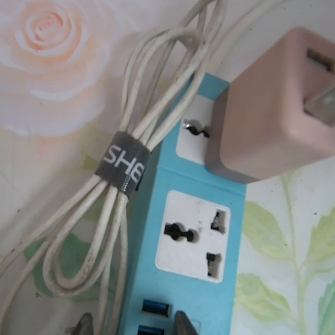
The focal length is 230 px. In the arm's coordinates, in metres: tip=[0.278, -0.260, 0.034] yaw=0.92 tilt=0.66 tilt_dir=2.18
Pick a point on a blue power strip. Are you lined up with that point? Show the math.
Blue power strip: at (191, 181)
Spot straight below the gripper: (135, 327)
Gap right in the picture ~ 0.027 m
Gap up in the picture ~ 0.058 m
Picture right, in the arm's axes = (cos(yaw), sin(yaw)) = (cos(0.92), sin(0.92)) = (0.606, 0.796)
Picture up, in the arm's axes = (-sin(yaw), cos(yaw)) = (-0.796, 0.606)
Move = gap right * picture right + gap up * picture up = 0.027 * (0.606, 0.796) + 0.058 * (-0.796, 0.606) = (-0.030, 0.057) m
Target = tip + move = (0.278, -0.260) + (-0.030, 0.057) = (0.248, -0.203) m
Length of the move = sqrt((-0.030)**2 + 0.057**2) = 0.064 m
Lined up (within 0.02 m)? 0.064 >= 0.02, so no
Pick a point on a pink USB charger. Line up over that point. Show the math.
Pink USB charger: at (277, 114)
Spot straight below the gripper: (135, 327)
Gap right in the picture ~ 0.038 m
Gap up in the picture ~ 0.070 m
Picture right, in the arm's axes = (cos(yaw), sin(yaw)) = (cos(0.92), sin(0.92)) = (0.606, 0.796)
Picture up, in the arm's axes = (-sin(yaw), cos(yaw)) = (-0.796, 0.606)
Move = gap right * picture right + gap up * picture up = 0.038 * (0.606, 0.796) + 0.070 * (-0.796, 0.606) = (-0.033, 0.073) m
Target = tip + move = (0.278, -0.260) + (-0.033, 0.073) = (0.245, -0.187) m
Length of the move = sqrt((-0.033)**2 + 0.073**2) = 0.080 m
Lined up before moving (within 0.02 m)? 0.080 >= 0.02, so no
